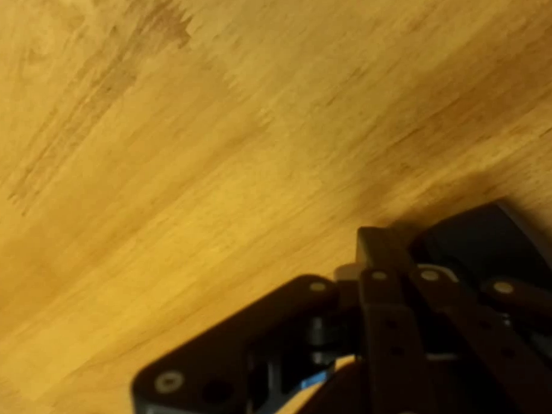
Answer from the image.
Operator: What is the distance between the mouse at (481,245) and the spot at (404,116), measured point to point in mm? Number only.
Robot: 55
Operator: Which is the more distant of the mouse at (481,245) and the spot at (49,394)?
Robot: spot at (49,394)
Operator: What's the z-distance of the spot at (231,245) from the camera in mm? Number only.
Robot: 209
